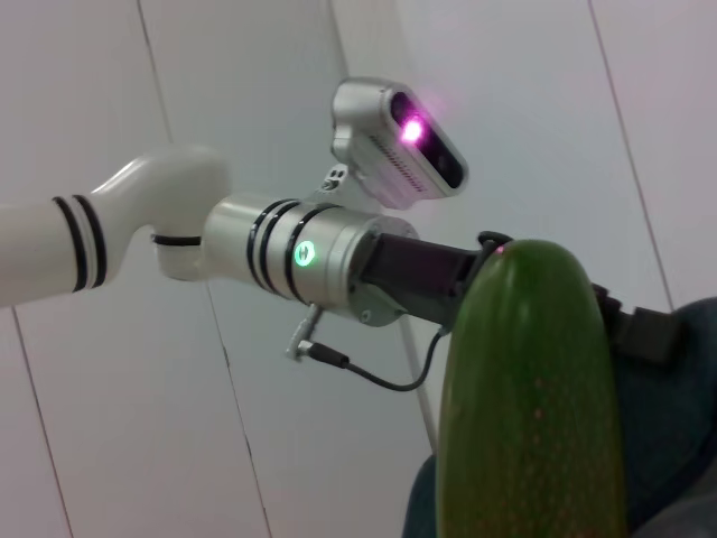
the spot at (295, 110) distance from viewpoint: 1.45 meters
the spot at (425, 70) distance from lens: 0.98 meters
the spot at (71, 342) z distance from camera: 1.42 meters
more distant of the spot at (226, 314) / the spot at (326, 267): the spot at (226, 314)
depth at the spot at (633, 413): 0.24 meters
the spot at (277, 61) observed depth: 1.44 meters
